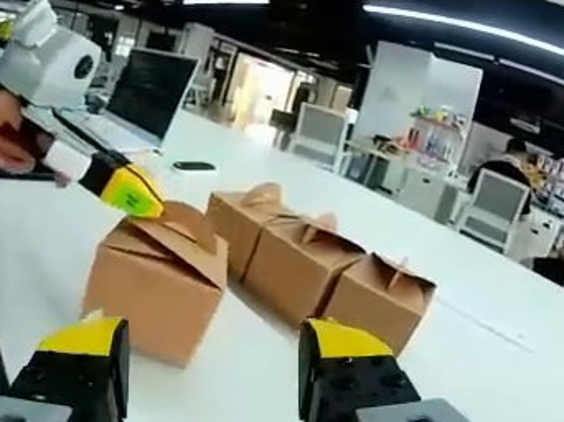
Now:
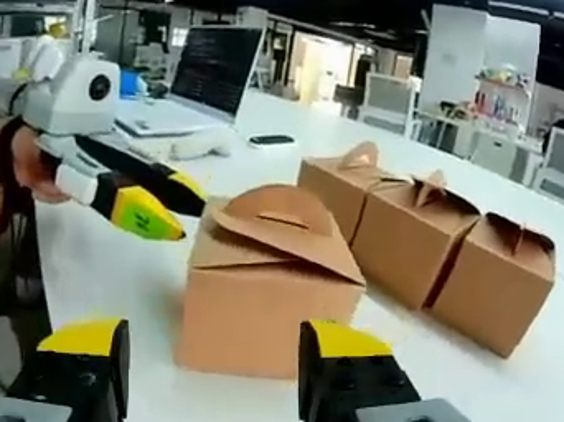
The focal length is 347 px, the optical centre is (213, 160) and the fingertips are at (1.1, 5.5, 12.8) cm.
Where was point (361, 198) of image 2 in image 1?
[257, 230]
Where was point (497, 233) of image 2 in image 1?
[377, 271]
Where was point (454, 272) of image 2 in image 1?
[332, 300]
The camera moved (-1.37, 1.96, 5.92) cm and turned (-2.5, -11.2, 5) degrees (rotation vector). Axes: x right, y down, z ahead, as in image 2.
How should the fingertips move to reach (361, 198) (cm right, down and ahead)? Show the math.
Match in image 1: (257, 230)
Lens distortion: too large to triangulate
Depth: about 31.2 cm
Right of the camera: about 14.3 cm
Down from the camera: about 3.7 cm
Offset = (right, down, depth) - fingertips = (14.3, 3.7, 31.2) - (1.1, 5.5, 12.8) = (13.2, -1.8, 18.4) cm
Would closing now pinch that exact spot? no
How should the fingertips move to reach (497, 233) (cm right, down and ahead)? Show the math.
Match in image 1: (377, 271)
Lens distortion: too large to triangulate
Depth: about 23.0 cm
Right of the camera: about 25.6 cm
Down from the camera: about 6.6 cm
Offset = (right, down, depth) - fingertips = (25.6, 6.6, 23.0) - (1.1, 5.5, 12.8) = (24.5, 1.1, 10.2) cm
Would closing now pinch that exact spot? no
